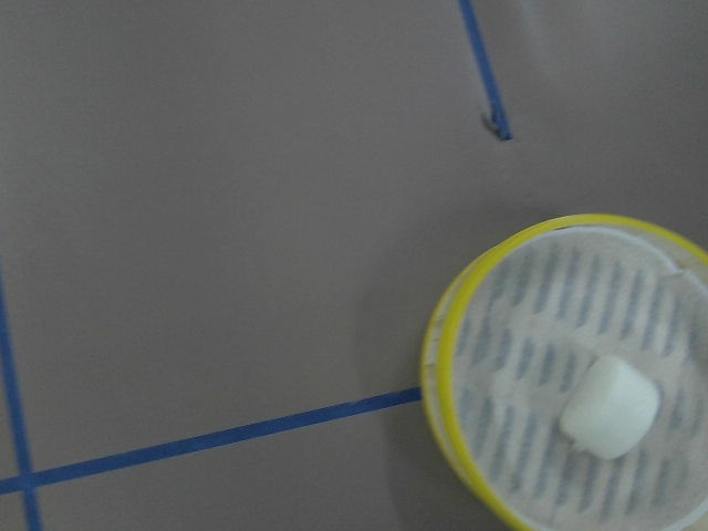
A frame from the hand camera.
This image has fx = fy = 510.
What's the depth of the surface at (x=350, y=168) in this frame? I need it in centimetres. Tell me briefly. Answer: The estimated depth of the surface at (x=350, y=168) from the camera is 39.7cm.
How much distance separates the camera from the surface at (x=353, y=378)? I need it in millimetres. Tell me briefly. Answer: The estimated depth of the surface at (x=353, y=378) from the camera is 375mm.
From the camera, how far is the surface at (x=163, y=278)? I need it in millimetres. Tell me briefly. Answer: Measured from the camera, the surface at (x=163, y=278) is 380mm away.
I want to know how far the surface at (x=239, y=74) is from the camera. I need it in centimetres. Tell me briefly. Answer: From the viewpoint of this photo, the surface at (x=239, y=74) is 40.5cm away.
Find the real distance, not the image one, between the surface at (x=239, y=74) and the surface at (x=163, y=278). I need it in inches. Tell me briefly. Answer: The estimated distance from the surface at (x=163, y=278) to the surface at (x=239, y=74) is 6.7in.
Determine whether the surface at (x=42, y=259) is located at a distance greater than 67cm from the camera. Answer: No.
